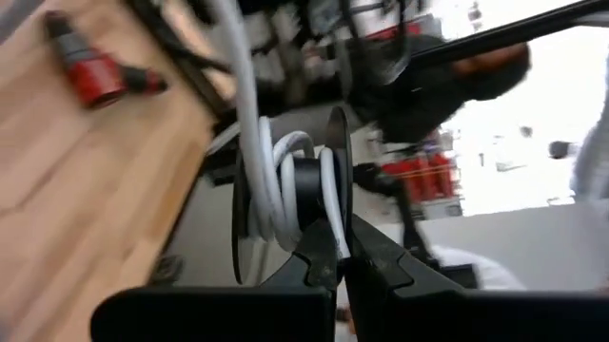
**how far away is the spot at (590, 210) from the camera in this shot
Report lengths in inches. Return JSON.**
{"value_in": 105.1}

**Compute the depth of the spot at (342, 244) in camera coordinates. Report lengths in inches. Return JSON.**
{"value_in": 3.4}

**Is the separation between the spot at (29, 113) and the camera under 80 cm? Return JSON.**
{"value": true}

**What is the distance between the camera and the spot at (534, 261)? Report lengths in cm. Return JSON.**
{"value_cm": 253.6}

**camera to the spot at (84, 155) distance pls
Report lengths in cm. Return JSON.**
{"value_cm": 51.0}

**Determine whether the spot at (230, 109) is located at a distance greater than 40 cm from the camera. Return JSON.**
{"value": true}

